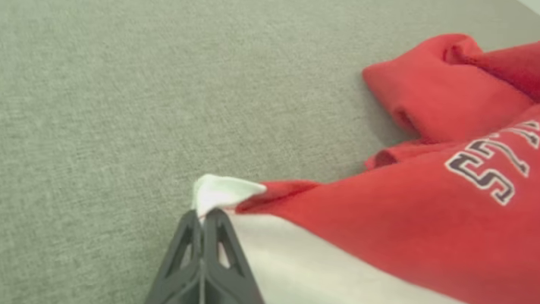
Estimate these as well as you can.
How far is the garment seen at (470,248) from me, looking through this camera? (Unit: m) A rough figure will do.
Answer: 0.13
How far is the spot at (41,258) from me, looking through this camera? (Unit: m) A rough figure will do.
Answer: 0.11
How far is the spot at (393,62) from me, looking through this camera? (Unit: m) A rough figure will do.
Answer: 0.24
